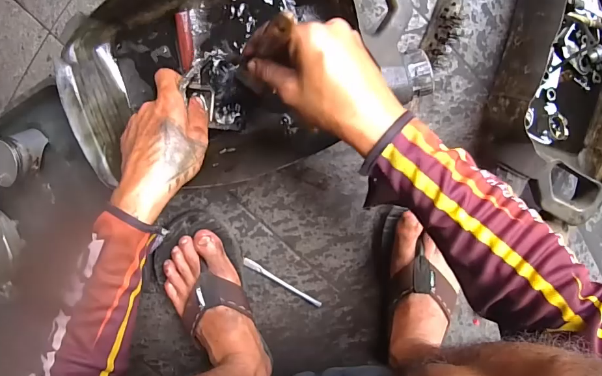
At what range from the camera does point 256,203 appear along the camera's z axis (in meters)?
0.461

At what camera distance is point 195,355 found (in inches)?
20.46

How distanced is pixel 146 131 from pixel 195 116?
0.167ft

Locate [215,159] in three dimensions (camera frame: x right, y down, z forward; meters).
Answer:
(-0.087, -0.030, 0.406)

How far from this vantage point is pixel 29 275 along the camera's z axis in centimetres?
52.2

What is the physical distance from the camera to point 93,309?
11.41 inches

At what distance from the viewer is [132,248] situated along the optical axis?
0.993 ft

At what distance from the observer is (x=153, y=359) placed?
0.524 metres

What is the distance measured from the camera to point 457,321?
505 millimetres

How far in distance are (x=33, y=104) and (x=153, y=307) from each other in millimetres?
312

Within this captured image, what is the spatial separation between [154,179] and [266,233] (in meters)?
0.187

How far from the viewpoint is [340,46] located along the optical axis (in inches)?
10.71

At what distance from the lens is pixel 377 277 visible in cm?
47.3

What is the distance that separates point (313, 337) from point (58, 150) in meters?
0.411

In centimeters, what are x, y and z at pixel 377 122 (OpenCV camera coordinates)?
(5.2, -4.5, 27.1)

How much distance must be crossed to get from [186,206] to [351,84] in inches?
10.68

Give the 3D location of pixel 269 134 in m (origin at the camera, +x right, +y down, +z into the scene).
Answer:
(-0.033, -0.057, 0.422)
